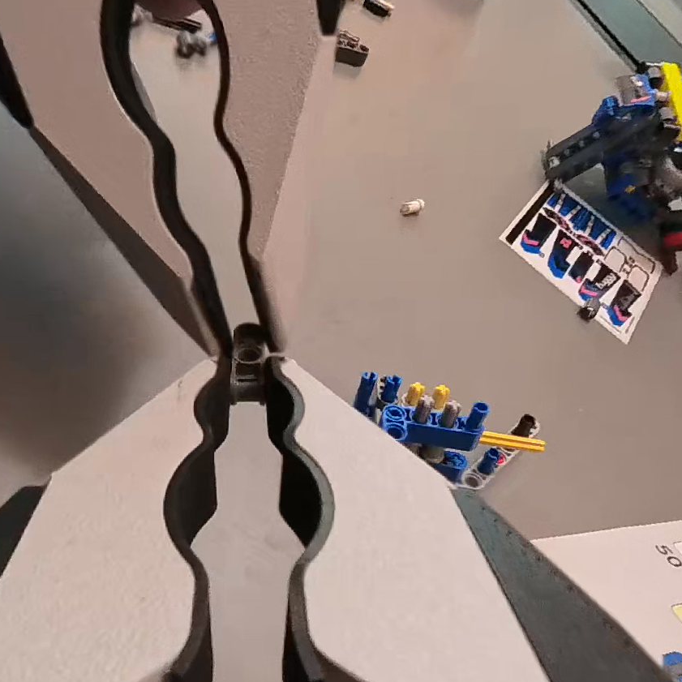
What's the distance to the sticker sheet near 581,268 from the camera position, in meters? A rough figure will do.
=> Depth: 0.36 m.
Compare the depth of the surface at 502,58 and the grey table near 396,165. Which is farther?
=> I'd go with the surface at 502,58.
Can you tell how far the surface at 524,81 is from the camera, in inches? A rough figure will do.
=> 18 in, roughly.
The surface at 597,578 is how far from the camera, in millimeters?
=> Close to 235 mm.
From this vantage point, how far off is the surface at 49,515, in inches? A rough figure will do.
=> Around 3 in.
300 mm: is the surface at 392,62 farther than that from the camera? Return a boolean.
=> true
